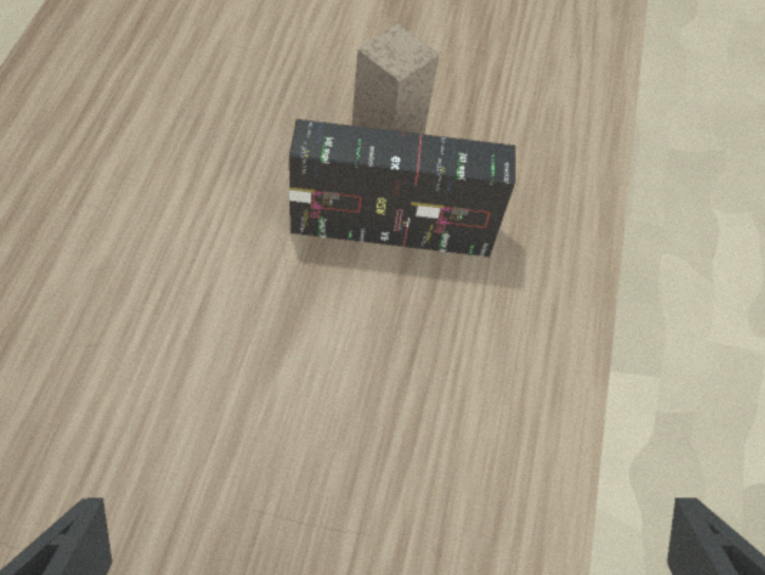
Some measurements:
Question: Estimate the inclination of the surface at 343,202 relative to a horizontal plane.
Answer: 90°

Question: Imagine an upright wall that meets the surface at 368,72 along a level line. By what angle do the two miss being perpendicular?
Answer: 90°

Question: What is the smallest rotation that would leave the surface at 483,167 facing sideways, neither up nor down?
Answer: 90°

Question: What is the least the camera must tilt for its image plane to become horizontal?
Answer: 32°

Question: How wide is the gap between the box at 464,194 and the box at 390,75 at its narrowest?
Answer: 0.9 inches

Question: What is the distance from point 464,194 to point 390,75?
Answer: 2.9 inches

